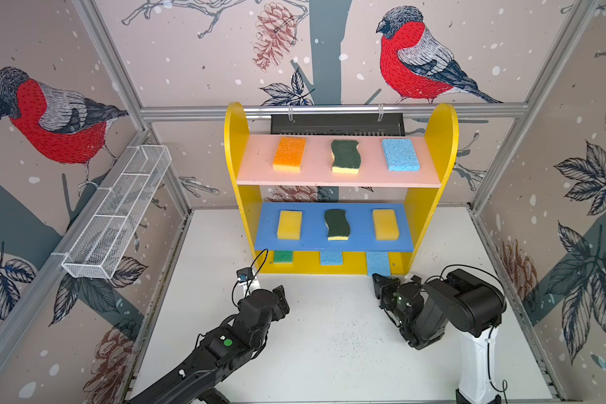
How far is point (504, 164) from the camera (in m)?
1.09
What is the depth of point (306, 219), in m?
1.00
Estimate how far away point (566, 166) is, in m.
0.80
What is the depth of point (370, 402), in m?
0.80
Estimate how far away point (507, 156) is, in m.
1.06
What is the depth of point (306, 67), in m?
0.88
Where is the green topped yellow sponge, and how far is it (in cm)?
(281, 256), 104.0 cm
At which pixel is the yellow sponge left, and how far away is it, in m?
(289, 226), 0.953 m
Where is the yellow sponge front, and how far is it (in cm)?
(387, 228), 95.0 cm
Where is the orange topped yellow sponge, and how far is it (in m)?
(290, 151), 0.768 m
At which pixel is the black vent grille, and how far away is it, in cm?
(336, 125), 93.8 cm
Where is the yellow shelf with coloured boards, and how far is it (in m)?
(349, 207), 1.012 m
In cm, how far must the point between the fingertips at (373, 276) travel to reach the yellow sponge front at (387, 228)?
16.9
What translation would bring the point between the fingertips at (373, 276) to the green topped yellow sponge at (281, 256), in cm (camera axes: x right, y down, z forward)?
-30.8, -6.1, 3.7
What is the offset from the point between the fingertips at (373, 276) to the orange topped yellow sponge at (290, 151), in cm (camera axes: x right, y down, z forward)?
-25.5, -34.8, -23.5
